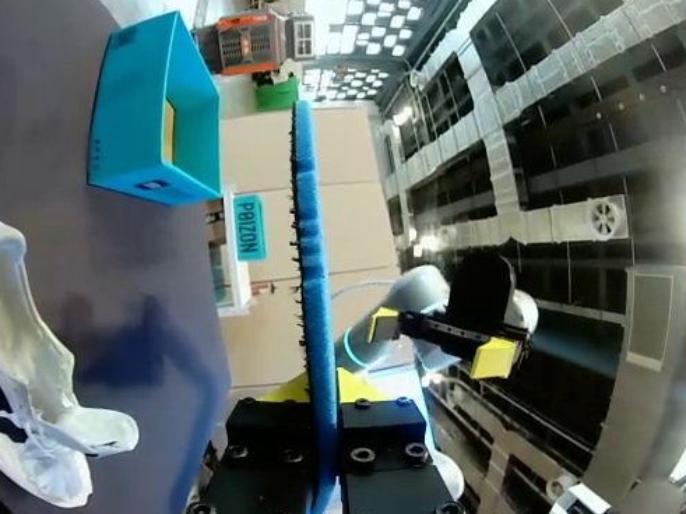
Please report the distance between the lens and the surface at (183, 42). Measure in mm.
400 mm
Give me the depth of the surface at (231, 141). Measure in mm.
2462 mm
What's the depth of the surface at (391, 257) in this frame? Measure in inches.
96.5 in
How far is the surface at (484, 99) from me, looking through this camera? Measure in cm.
493.9 cm
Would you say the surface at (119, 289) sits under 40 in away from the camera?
Yes
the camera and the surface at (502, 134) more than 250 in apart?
No
